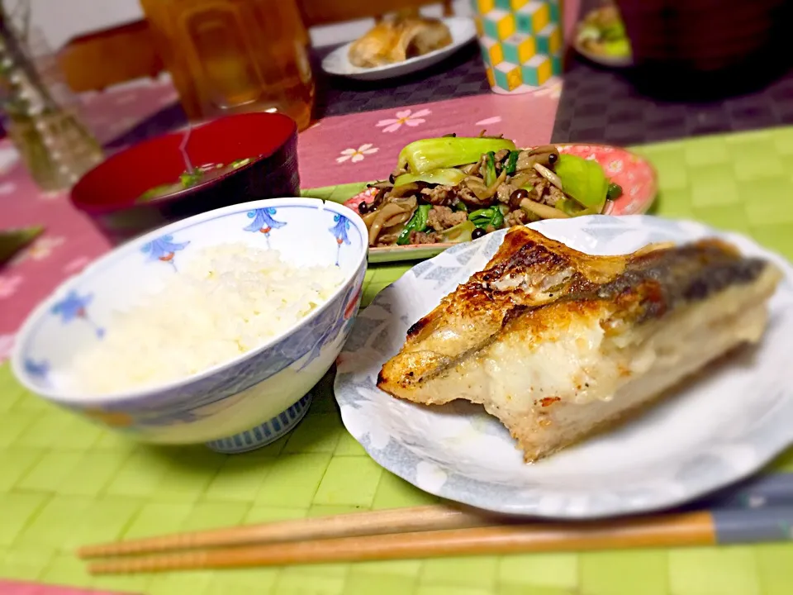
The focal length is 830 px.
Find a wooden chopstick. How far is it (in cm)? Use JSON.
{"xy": [440, 546], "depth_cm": 27.1}
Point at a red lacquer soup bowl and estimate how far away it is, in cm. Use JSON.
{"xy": [208, 190], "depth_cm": 34.5}
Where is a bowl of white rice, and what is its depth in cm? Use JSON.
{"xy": [202, 325], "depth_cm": 30.8}
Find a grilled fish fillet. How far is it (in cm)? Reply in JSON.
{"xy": [579, 333], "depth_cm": 27.4}
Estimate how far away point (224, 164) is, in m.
0.367
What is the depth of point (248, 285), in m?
0.325
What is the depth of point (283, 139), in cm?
35.4
